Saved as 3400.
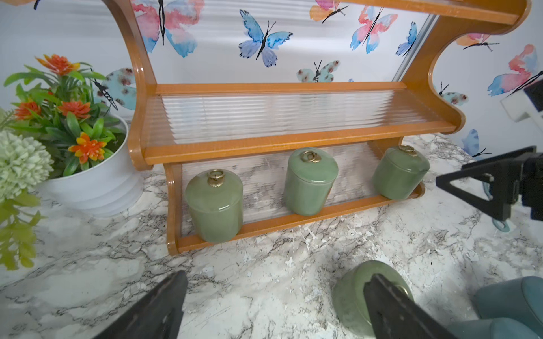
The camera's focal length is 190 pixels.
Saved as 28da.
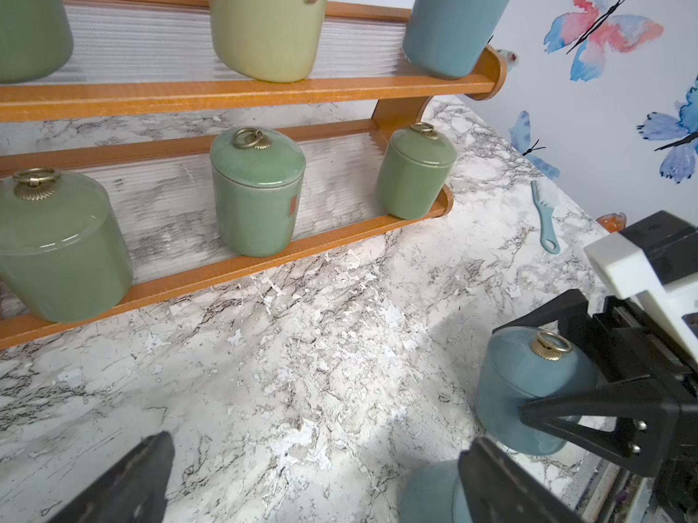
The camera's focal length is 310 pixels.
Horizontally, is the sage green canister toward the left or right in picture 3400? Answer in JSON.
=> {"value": "right"}
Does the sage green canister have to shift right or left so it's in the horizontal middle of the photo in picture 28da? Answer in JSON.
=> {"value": "right"}
